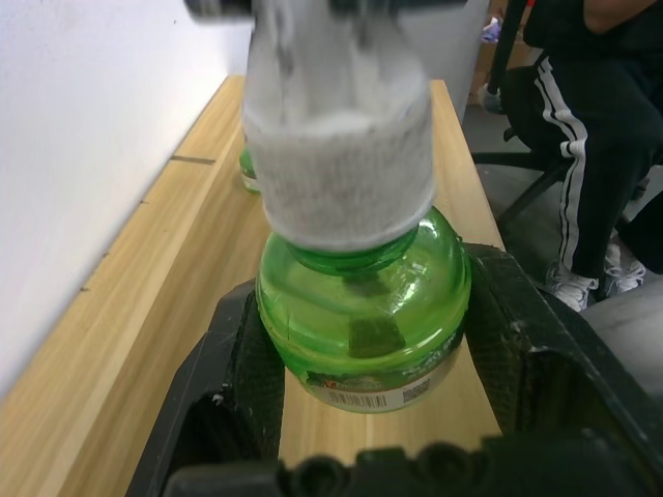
Estimate the camera's range to the surface at (80, 27). [inches]
9.5 inches.
From where the camera sits, does the surface at (136, 312) lie nearer than the surface at (537, 133)?
Yep.
Of the two, the surface at (625, 164) and the surface at (461, 268), which one is farther back?
The surface at (625, 164).
what is distance of the surface at (351, 243) to the camera
[inches]
2.4 inches.
For the log: distance between the surface at (537, 133) and the surface at (80, 27) in inches?
36.8 inches.
For the log: distance between the surface at (461, 268) and the surface at (351, 243) in inches?
1.1 inches.
Could you estimate how far the surface at (523, 293) is from the camera in inches?
2.8 inches.
Estimate how far the surface at (625, 164) lies from the surface at (523, 293) in the physical scene. [inches]
40.2 inches.
